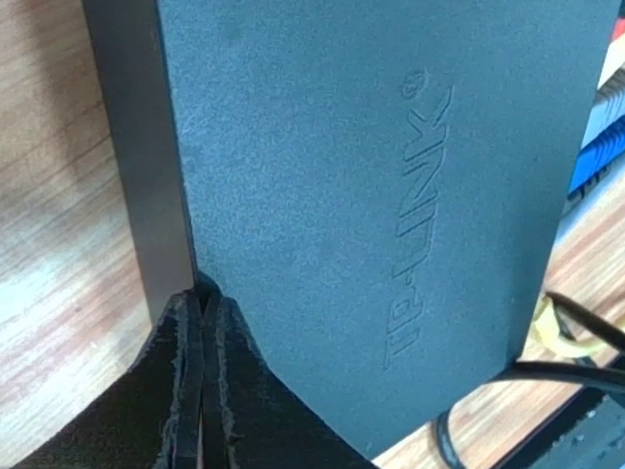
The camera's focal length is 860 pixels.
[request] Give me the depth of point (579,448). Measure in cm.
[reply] approx. 46.3 centimeters
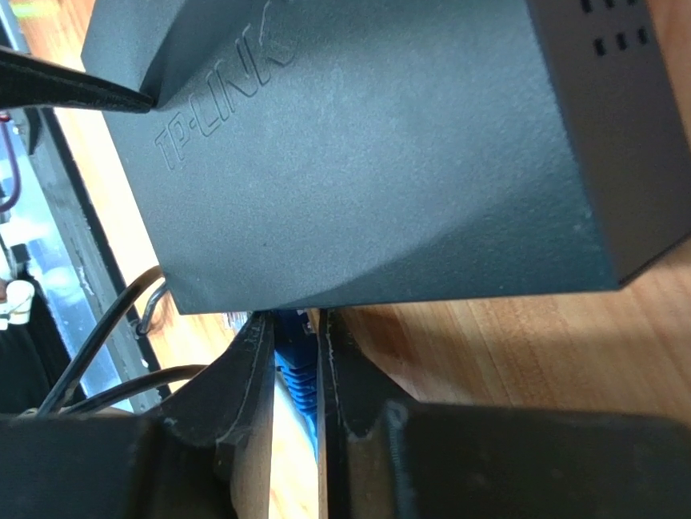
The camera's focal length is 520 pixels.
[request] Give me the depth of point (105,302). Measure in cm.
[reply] approx. 41.2 centimeters
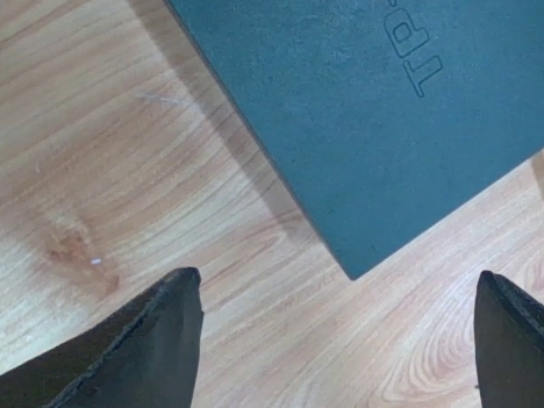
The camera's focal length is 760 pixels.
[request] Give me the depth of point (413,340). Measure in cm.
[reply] approx. 28.3 centimeters
